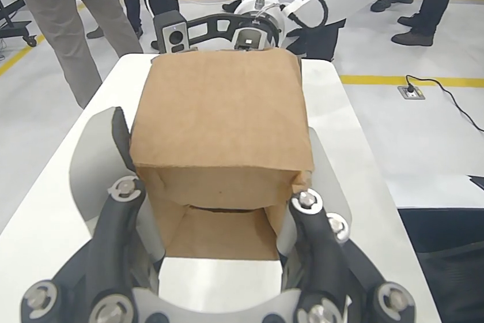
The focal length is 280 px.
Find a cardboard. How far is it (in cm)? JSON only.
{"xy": [220, 150], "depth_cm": 9.8}
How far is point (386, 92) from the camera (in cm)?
162.7
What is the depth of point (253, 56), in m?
0.136
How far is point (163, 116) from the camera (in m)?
0.112
